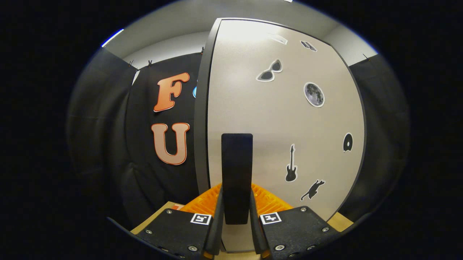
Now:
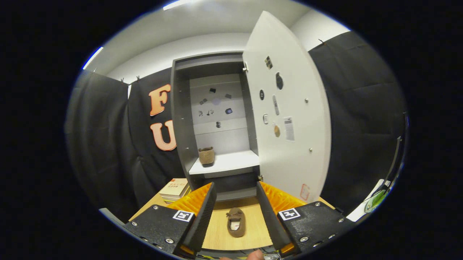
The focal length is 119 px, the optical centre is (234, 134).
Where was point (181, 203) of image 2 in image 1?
on the gripper
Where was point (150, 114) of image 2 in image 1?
[154, 109]
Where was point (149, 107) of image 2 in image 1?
[155, 100]
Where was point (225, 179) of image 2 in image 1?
hidden
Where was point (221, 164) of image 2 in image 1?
hidden
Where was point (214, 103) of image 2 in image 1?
hidden
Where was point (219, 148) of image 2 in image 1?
hidden
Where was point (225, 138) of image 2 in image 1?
hidden
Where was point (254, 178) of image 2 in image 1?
hidden
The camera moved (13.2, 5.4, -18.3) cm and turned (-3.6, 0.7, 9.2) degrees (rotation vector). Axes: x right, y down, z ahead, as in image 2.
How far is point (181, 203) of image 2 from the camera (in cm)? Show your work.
Match in image 1: it moves with the camera, so can't triangulate
Depth ≈ 8.8 cm
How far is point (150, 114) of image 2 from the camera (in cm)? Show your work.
Match in image 1: (154, 109)
Lens distortion: too large to triangulate
Depth ≈ 84.7 cm
